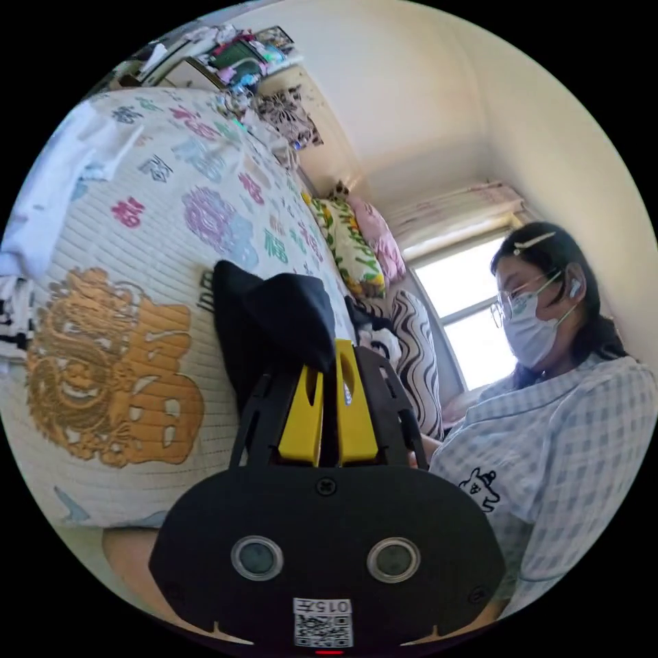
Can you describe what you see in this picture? A gripper with yellow jaws holds a piece of black fabric by a bed with a patterned cover, while a person in checked clothing sits or stands nearby in front of a bright window.
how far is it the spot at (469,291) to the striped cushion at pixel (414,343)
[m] 1.35 metres
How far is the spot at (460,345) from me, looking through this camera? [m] 1.66 metres
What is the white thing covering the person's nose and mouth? It is a face mask.
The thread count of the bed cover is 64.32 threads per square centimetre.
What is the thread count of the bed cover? The bed cover's thread count is 64.32 threads per square centimetre.
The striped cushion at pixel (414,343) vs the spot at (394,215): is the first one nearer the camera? Yes
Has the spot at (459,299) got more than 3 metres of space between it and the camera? No
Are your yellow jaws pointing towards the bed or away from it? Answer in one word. Towards
